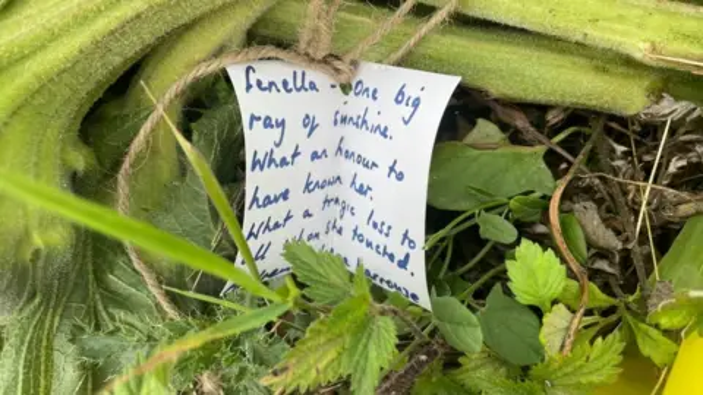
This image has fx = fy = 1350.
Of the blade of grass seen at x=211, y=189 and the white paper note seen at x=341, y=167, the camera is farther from the white paper note.
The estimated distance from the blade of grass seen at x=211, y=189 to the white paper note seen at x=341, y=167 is 4.9 in.
